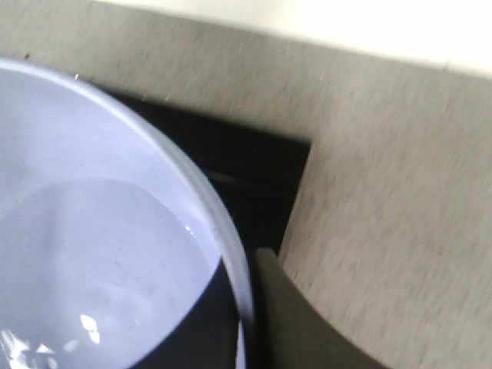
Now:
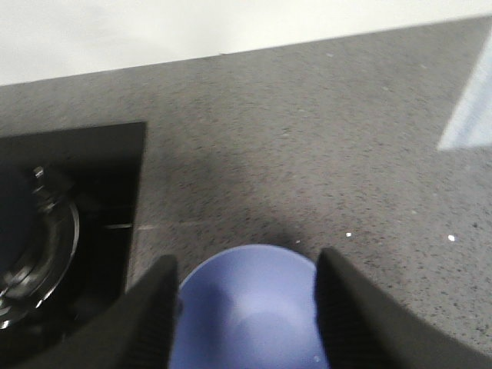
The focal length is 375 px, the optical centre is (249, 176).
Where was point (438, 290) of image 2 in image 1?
out of view
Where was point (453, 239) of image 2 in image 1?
out of view
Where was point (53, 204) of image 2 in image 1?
hidden
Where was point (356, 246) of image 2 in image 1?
out of view
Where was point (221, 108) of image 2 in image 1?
[417, 157]
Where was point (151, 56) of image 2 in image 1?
[334, 39]
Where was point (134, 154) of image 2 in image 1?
[284, 186]
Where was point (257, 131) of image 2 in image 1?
[465, 215]
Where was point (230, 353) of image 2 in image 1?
out of view
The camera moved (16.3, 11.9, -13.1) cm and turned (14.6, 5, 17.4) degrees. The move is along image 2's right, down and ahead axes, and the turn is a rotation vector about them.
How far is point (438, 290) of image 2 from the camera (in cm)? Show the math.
Match in image 1: out of view, so can't triangulate
Depth by eye ≈ 34.3 cm
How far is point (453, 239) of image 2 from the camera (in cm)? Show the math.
Match in image 1: out of view, so can't triangulate
Depth by eye ≈ 36.4 cm
